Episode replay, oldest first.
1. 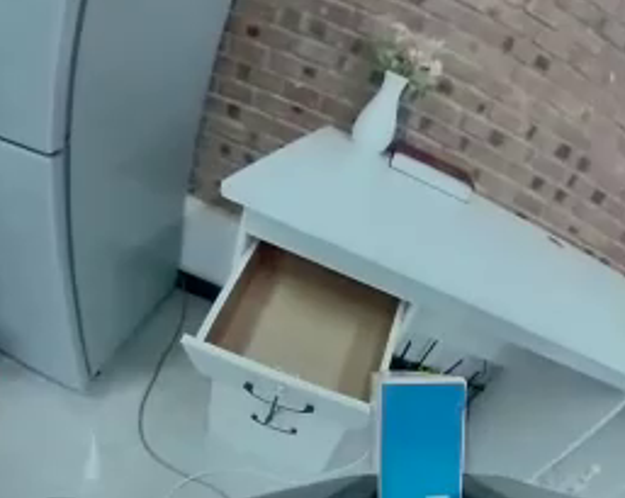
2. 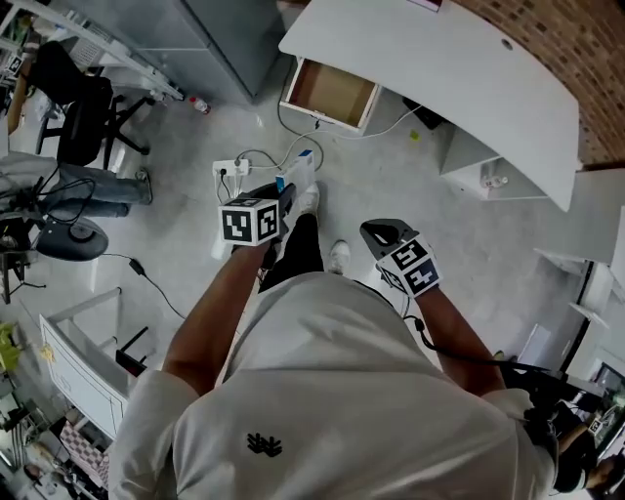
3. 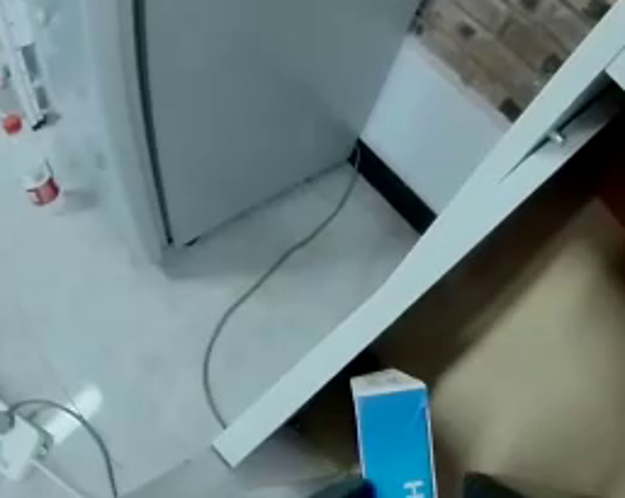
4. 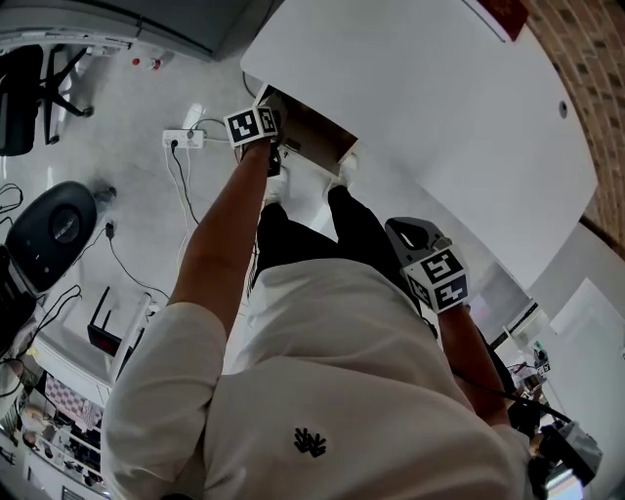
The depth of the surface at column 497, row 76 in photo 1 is 934 mm.
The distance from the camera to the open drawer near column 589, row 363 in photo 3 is 195 mm.
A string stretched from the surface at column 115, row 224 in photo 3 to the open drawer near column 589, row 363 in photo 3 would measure 894 mm.
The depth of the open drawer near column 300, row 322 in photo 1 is 736 mm.
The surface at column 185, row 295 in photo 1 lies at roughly 1506 mm from the camera.
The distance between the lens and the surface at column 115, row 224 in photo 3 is 823 mm.
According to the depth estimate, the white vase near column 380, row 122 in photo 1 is 973 mm from the camera.
